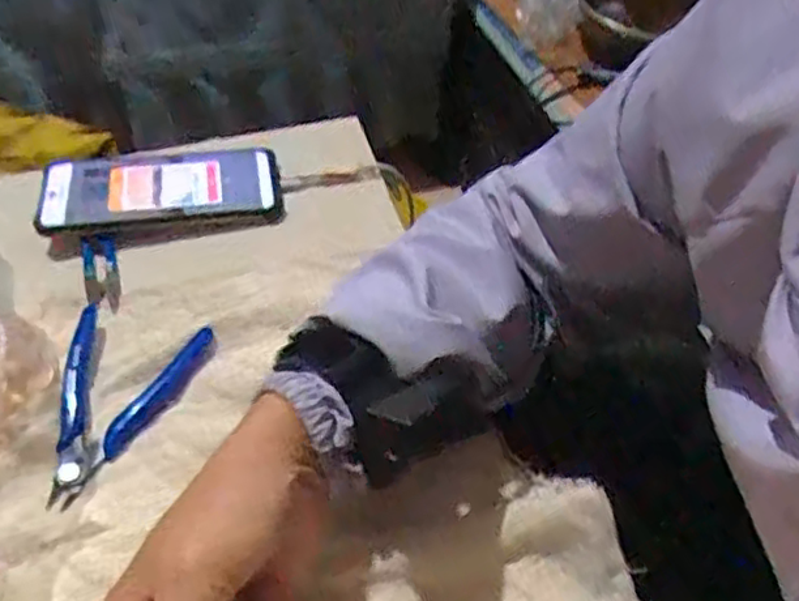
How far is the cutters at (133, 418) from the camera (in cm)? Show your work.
Edge pixels: (91, 302), (52, 505)
Actual size across the view: about 11.2 cm
Size in the image = sqrt((91 - 52)^2 + (505 - 302)^2) = 207 px
Focal length: about 780 px
Distance = focal length * actual size / size in the image = 780 * 11.2 / 207 = 42.2 cm
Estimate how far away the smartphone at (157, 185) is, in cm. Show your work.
Edge pixels: (38, 200), (280, 182)
Actual size across the view: about 16.9 cm
Size in the image = sqrt((280 - 38)^2 + (200 - 182)^2) = 243 px
Distance = focal length * actual size / size in the image = 780 * 16.9 / 243 = 54.2 cm
